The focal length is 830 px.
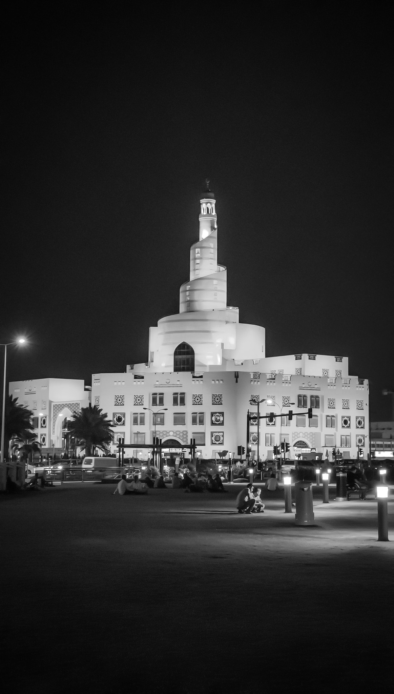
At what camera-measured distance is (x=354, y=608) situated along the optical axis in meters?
8.65

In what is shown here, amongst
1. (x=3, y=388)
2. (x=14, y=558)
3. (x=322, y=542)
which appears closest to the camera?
(x=14, y=558)

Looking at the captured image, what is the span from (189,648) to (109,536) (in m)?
10.1

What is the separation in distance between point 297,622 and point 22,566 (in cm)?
539

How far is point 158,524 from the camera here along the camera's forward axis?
64.6 feet

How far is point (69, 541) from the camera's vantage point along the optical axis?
1551 centimetres

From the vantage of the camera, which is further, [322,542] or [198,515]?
[198,515]

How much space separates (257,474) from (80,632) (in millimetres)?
53440

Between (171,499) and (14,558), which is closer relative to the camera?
(14,558)

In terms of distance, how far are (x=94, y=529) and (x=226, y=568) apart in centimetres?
690

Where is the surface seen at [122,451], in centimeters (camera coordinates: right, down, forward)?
(-604, 844, 6688)

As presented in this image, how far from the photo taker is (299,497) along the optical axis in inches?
765

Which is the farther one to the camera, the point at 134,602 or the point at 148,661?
the point at 134,602

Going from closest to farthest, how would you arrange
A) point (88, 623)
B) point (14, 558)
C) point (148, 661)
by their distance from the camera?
point (148, 661), point (88, 623), point (14, 558)

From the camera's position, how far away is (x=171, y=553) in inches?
541

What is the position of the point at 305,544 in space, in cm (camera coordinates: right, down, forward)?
(201, 367, 1538)

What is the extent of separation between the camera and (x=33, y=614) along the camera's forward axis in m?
8.21

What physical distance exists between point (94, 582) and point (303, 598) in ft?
9.11

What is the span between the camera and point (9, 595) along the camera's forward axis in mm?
9305

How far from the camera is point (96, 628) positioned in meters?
7.59

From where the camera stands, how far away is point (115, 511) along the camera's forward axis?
24.5 m

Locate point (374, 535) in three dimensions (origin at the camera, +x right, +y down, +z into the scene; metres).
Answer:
(3.66, 3.88, 16.97)

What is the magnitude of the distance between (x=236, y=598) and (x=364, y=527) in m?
10.5
